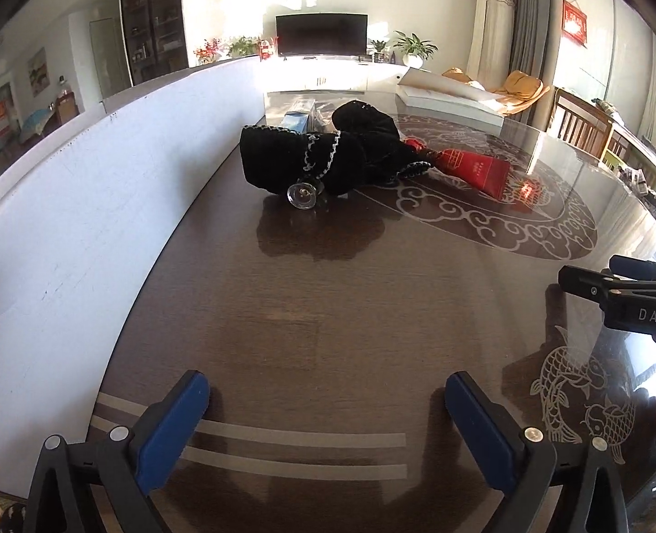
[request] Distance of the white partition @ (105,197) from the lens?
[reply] 10.7 cm
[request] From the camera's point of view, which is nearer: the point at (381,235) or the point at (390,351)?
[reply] The point at (390,351)
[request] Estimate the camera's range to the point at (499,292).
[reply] 14.8 cm
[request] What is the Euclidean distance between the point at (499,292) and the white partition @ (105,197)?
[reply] 22.8 cm
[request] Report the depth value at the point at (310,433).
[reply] 9.7 cm
